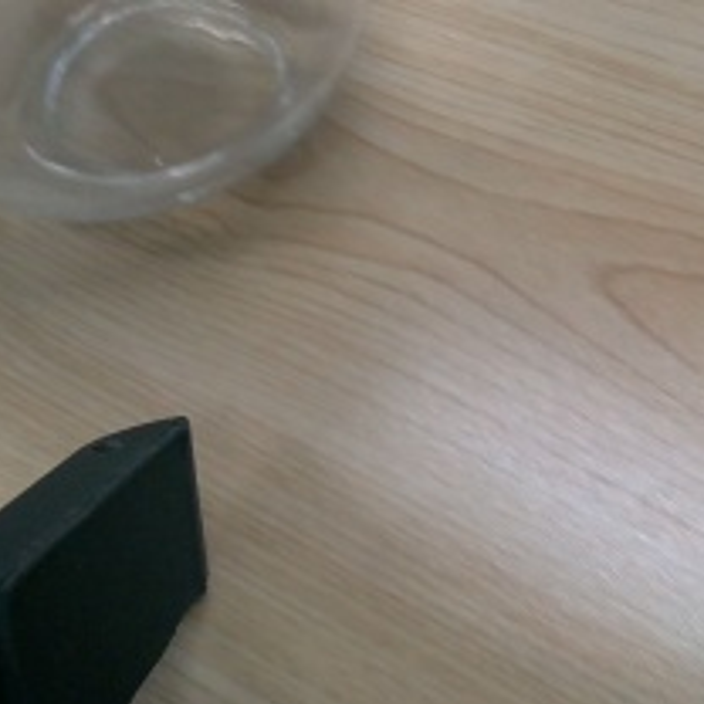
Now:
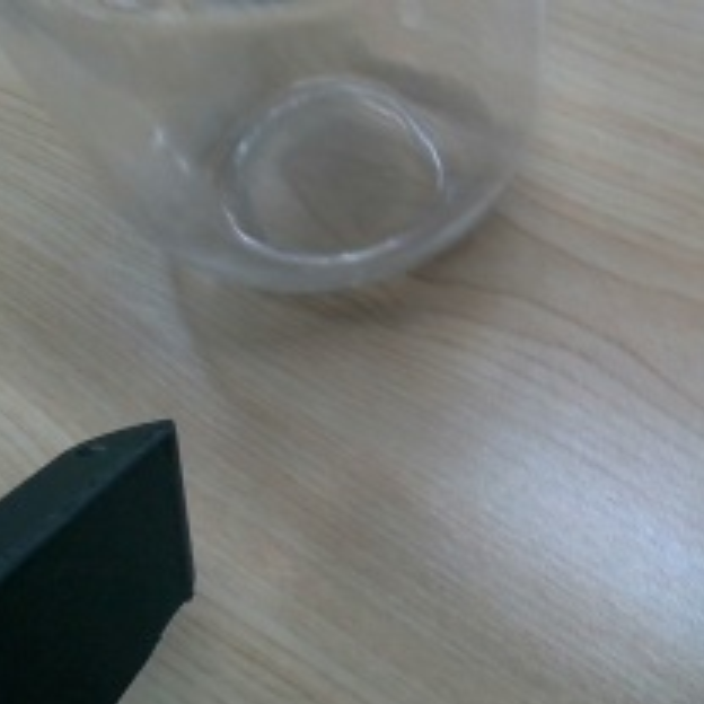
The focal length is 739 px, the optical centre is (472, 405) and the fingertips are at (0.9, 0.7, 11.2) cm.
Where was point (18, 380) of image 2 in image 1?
out of view
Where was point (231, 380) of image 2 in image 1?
[41, 329]
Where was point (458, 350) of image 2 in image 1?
[297, 279]
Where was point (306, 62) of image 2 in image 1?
out of view
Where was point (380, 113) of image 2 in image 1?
[213, 33]
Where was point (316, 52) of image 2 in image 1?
out of view
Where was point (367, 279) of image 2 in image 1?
[190, 198]
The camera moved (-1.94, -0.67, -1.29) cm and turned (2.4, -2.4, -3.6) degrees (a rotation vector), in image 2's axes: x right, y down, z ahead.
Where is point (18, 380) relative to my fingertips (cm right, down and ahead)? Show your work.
In image 1: out of view, so can't triangulate
Depth by eye ≈ 13.2 cm
Right of the camera = (x - centre x) · depth / focal length = (18 - 472) · 13.2 / 739 = -8.1 cm
Down from the camera = (y - centre y) · depth / focal length = (380 - 405) · 13.2 / 739 = -0.4 cm
From the fingertips = (right, down, depth) - fingertips = (-8.1, -0.4, 13.2) - (0.9, 0.7, 11.2) = (-9.0, -1.1, 2.0) cm
Between the fingers? no
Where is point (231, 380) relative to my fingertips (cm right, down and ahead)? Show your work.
In image 1: (41, 329)
Lens distortion: small
Without the rotation = (41, 329) rotated by (-2.4, 2.4, 3.6) degrees = (88, 336)
Disparity in x = 88 - 231 = -143 px
Pixels from centre = 88 - 472 = -384 px
Depth = (focal length · move right - pixels from centre · move ahead) / disparity = (739 · (-1.94) - (-384) · (-1.29)) / (-143) = (-1433.66 - 495.36) / (-143) = -1929.02 / (-143) = 13.5 cm
Right of the camera = (x - centre x) · depth / focal length = (231 - 472) · 13.5 / 739 = -4.4 cm
Down from the camera = (y - centre y) · depth / focal length = (380 - 405) · 13.5 / 739 = -0.5 cm
From the fingertips = (right, down, depth) - fingertips = (-4.4, -0.5, 13.5) - (0.9, 0.7, 11.2) = (-5.3, -1.2, 2.3) cm
Between the fingers? no
